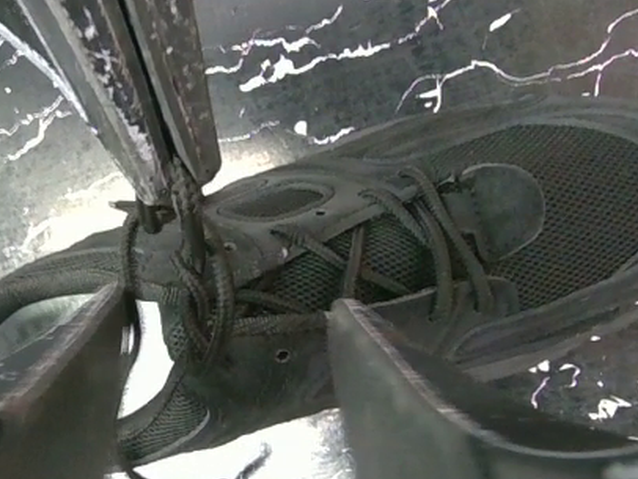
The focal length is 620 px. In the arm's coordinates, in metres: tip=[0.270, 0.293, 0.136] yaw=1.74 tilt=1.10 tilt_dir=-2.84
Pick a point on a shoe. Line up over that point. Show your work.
Shoe: pixel (514, 230)
Spot straight below the gripper: (231, 315)
Gap right in the picture ≈ 0.076 m
Gap up in the picture ≈ 0.026 m
Picture right, in the arm's axes = (cos(yaw), sin(yaw)) = (cos(1.74), sin(1.74)) = (-0.168, 0.986)
Picture up, in the arm's axes = (-sin(yaw), cos(yaw)) = (-0.986, -0.168)
Move = gap right × picture right + gap up × picture up = 0.076 × (-0.168, 0.986) + 0.026 × (-0.986, -0.168) = (-0.038, 0.071) m
Goal = tip + move = (0.270, 0.293) + (-0.038, 0.071) = (0.232, 0.364) m
Distance to move = √((-0.038)² + 0.071²) = 0.081 m
Already lined up (within 0.02 m)? 0.081 ≥ 0.02, so no
